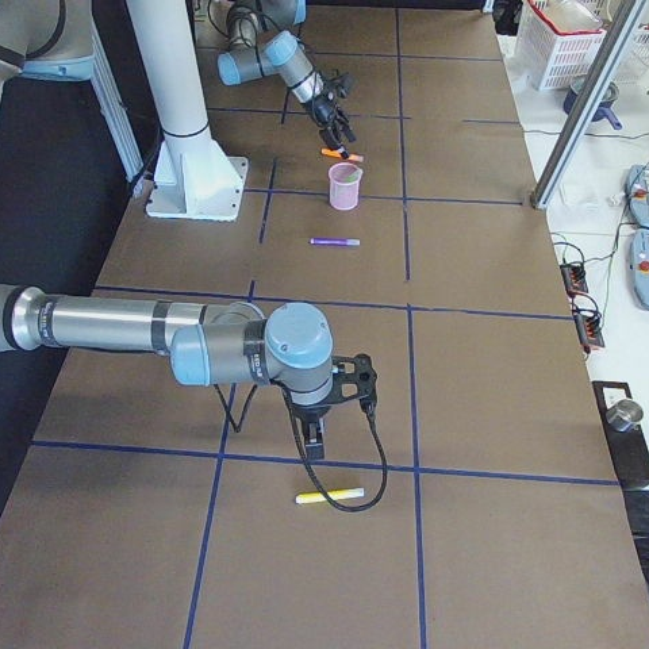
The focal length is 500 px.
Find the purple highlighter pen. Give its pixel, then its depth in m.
(315, 239), 1.360 m
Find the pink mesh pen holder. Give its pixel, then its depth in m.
(344, 185), 1.396 m
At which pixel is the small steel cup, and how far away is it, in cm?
(623, 414), 108.4 cm
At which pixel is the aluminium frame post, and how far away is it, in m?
(621, 22), 1.026 m
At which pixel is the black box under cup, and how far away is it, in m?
(629, 450), 1.068 m
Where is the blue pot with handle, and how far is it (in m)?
(610, 99), 1.850 m
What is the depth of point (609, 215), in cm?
157.6
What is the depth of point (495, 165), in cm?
155.4
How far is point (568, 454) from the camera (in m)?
1.02
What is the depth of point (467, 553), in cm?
91.7
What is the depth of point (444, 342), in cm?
118.1
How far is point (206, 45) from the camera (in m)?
1.96
